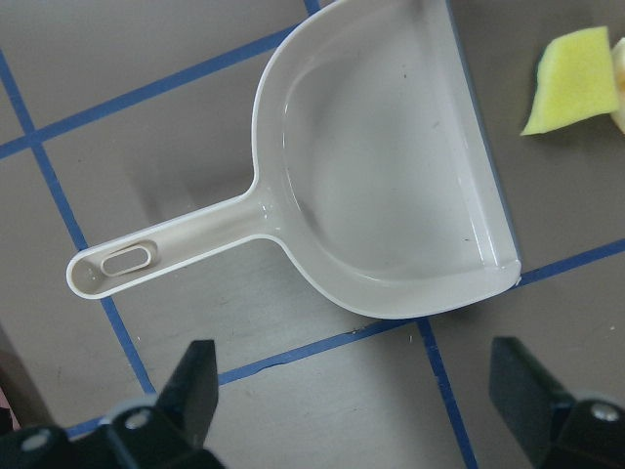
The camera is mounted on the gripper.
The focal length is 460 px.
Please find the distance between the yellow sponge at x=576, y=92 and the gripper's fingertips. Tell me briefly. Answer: The straight-line distance between the gripper tips and the yellow sponge at x=576, y=92 is 25.7 cm.
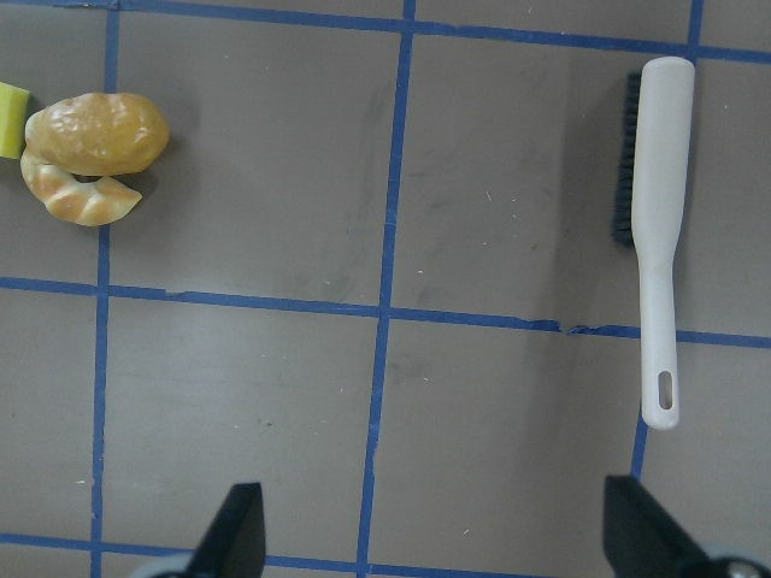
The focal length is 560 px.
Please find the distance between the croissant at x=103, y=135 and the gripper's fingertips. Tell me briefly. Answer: The straight-line distance between the gripper tips and the croissant at x=103, y=135 is 38.0 cm.
